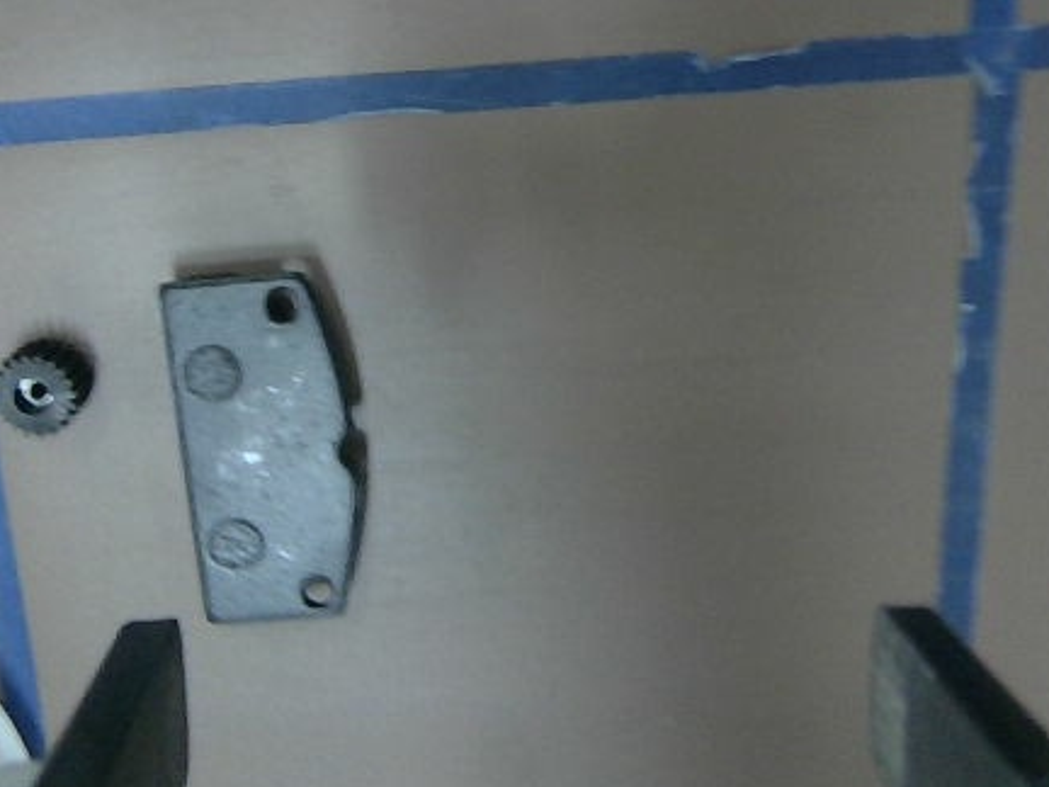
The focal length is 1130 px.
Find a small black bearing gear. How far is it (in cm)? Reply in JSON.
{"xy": [44, 377], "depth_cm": 26.3}
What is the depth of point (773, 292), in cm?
26.1
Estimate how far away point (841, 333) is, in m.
0.263
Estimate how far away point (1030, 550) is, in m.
0.276
